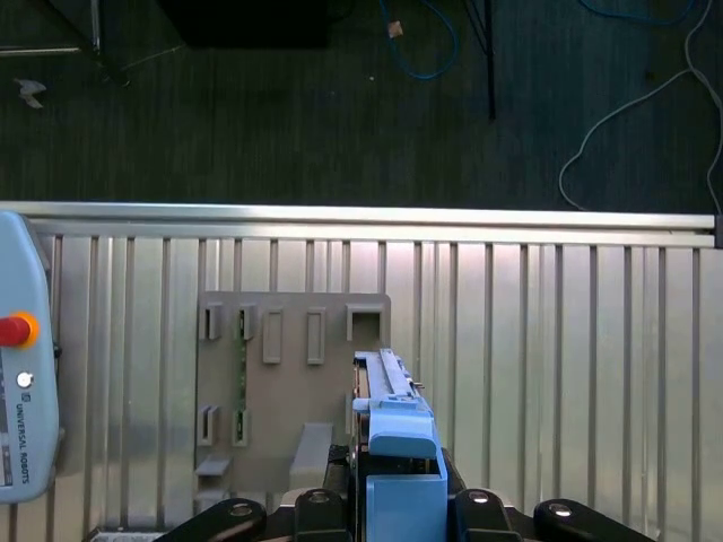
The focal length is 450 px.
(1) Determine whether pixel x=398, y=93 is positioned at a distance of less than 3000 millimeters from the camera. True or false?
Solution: True
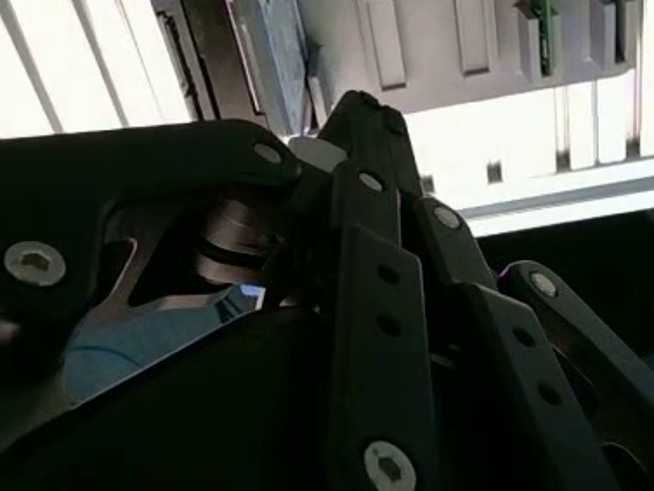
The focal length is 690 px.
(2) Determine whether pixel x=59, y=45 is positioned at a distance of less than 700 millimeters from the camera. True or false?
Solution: True
